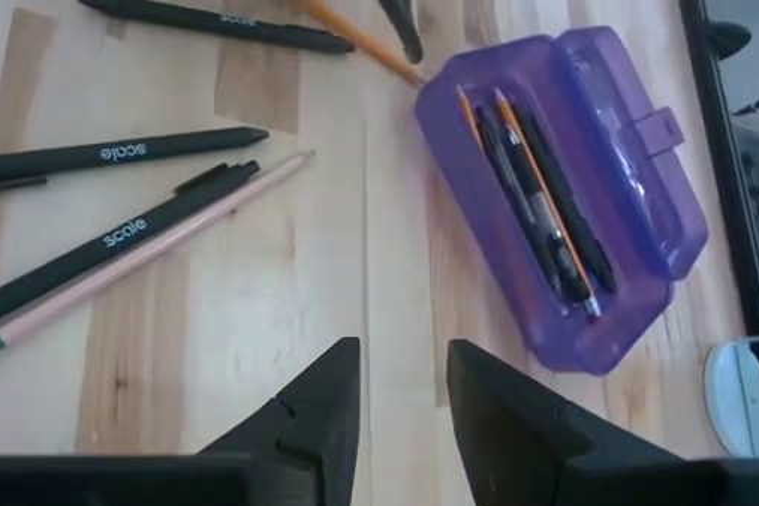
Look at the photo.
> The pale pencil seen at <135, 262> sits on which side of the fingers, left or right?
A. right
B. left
B. left
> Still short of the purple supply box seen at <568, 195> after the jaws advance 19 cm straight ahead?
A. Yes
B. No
A. Yes
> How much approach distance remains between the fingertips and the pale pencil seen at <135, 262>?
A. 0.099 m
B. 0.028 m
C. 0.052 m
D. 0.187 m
A. 0.099 m
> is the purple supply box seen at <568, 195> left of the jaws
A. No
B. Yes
A. No
